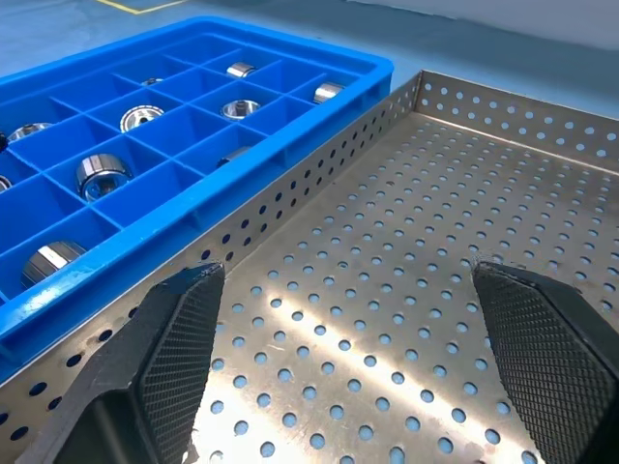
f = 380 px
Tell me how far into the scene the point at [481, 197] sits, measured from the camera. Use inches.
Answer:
11.8 inches
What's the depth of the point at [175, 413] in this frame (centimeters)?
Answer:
7.1 centimeters
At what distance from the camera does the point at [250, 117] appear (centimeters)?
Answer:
32.5 centimeters
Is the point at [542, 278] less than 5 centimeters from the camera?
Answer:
no
